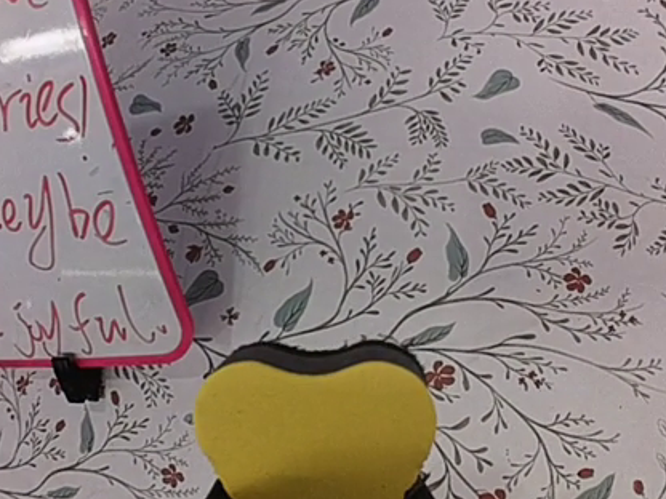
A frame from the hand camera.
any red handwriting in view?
Yes, there's red handwriting on the left side.

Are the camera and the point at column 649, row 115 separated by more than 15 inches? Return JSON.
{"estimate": false}

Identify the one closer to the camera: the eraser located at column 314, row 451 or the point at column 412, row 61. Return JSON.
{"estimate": "eraser located at column 314, row 451"}

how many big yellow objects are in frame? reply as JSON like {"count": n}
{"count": 1}

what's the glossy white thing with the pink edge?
a whiteboard

